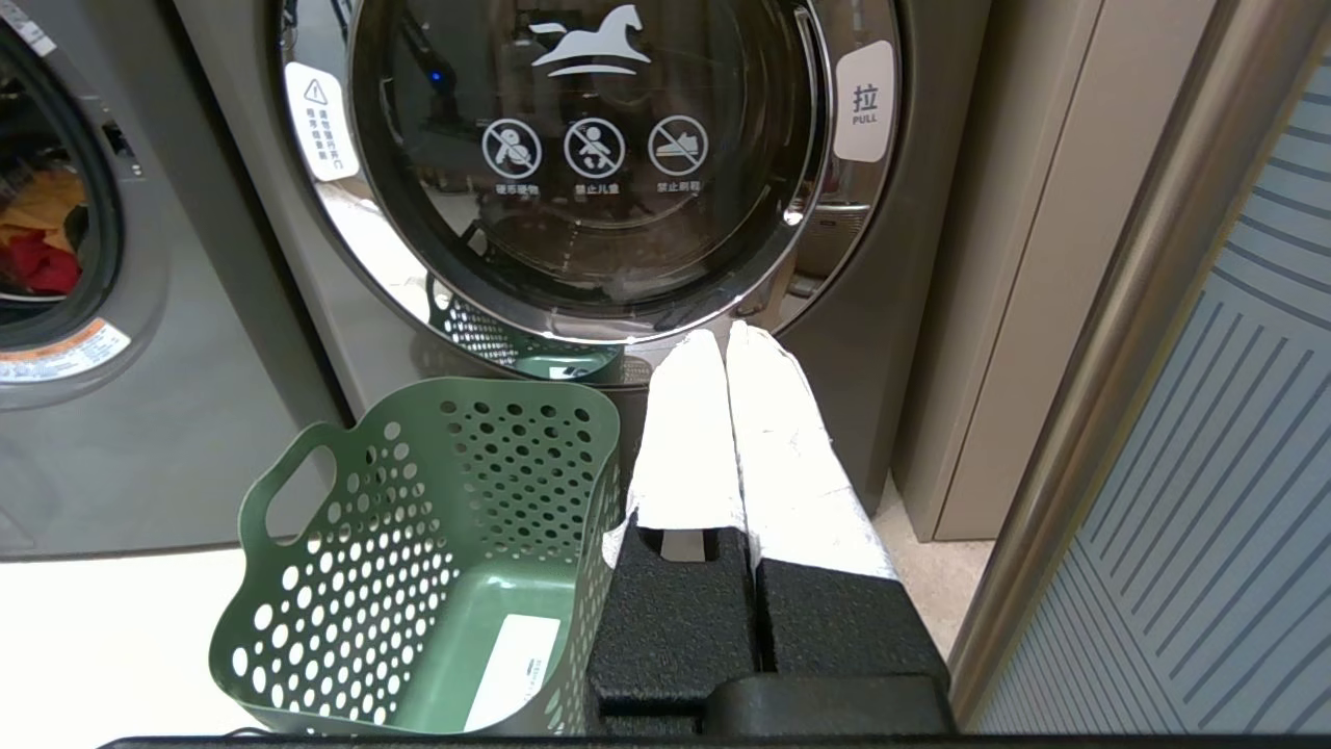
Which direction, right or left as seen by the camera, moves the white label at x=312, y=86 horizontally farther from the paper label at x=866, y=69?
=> left
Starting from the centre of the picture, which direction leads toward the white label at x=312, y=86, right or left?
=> left
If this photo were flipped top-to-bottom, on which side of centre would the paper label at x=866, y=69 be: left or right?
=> right
